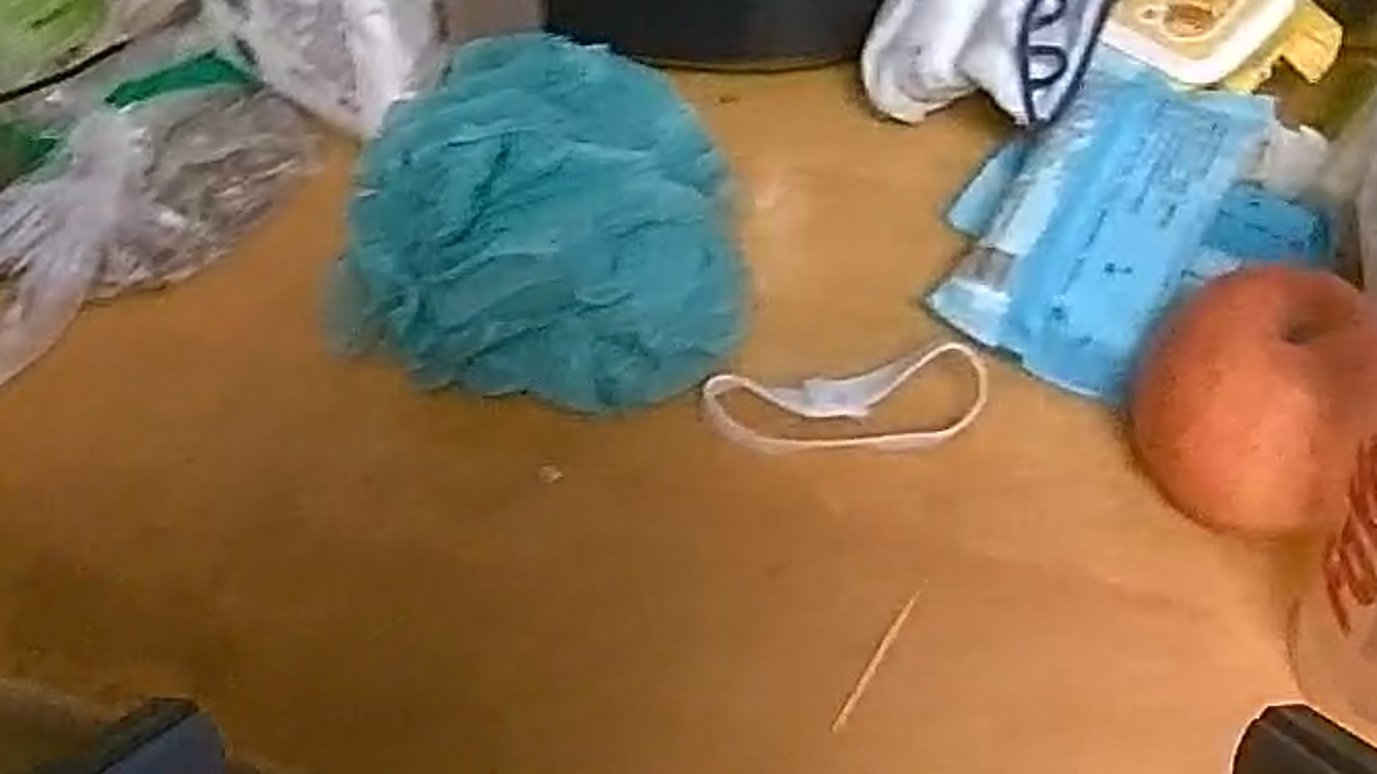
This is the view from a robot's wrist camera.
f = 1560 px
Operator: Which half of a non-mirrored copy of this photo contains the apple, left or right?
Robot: right
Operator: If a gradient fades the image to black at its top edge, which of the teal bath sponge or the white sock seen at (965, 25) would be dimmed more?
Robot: the white sock
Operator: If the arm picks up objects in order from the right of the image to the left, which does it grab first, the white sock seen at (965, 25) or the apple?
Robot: the apple
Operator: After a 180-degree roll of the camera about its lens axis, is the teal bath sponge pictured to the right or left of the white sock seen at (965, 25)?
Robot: right
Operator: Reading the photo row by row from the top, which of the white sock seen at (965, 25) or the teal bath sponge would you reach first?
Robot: the white sock
